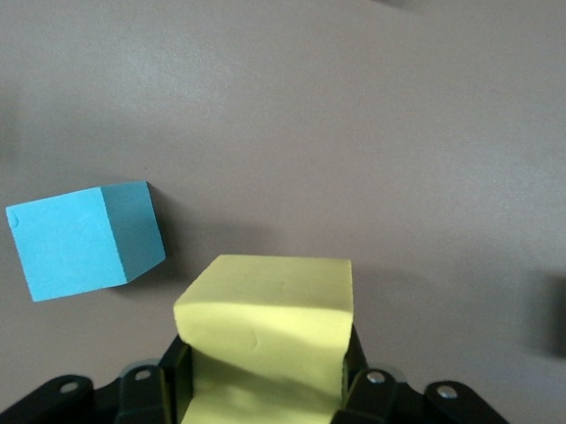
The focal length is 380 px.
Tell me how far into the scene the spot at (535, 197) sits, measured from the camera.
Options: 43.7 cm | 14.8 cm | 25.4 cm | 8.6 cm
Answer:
25.4 cm
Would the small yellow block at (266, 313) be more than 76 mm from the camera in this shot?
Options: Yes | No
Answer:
Yes
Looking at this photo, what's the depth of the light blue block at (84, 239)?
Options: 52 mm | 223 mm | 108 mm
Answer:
223 mm
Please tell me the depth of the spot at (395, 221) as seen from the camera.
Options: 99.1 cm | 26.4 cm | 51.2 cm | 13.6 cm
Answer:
26.4 cm
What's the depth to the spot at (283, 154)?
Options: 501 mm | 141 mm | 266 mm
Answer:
266 mm
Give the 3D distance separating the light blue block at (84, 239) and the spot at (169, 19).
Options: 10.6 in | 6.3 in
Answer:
6.3 in
